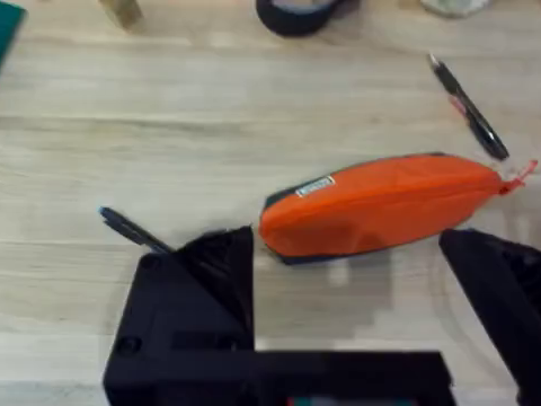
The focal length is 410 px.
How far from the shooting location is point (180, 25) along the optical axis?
0.469m

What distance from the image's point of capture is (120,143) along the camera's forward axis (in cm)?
44.2

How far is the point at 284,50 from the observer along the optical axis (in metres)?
0.470

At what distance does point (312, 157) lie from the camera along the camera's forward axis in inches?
17.79

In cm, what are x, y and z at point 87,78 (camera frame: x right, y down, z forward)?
(-20.5, -13.9, 45.2)

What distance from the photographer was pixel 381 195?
0.354 metres

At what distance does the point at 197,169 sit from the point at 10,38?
0.853 ft

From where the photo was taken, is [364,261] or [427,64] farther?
[427,64]

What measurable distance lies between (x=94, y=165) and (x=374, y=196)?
29.4 centimetres

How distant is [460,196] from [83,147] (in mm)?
381

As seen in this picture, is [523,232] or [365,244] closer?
[365,244]

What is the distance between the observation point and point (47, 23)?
0.461 metres

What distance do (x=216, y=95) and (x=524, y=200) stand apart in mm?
356

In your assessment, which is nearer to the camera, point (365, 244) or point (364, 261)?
point (365, 244)

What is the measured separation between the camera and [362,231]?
1.250 feet

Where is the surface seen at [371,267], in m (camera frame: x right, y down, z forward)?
(0.106, 0.068, 0.437)

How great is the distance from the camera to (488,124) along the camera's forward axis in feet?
1.505
